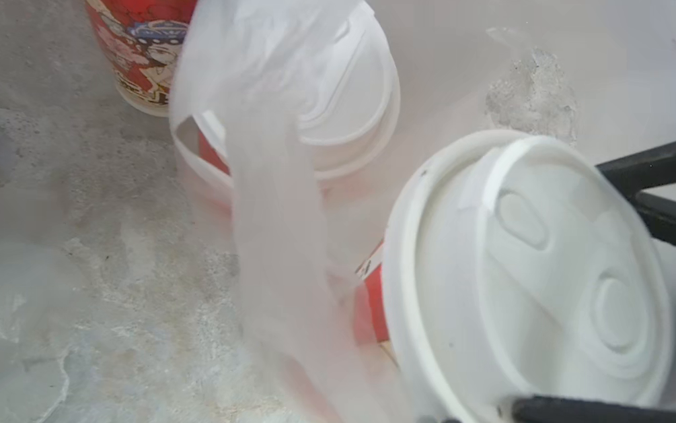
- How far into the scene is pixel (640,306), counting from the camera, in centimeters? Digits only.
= 11.1
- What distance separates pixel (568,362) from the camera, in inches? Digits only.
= 3.9
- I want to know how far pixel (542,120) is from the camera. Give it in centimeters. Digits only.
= 45.0
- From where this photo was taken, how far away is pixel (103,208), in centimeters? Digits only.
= 32.6
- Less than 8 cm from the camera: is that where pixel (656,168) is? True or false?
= False
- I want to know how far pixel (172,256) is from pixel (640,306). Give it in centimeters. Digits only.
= 28.7
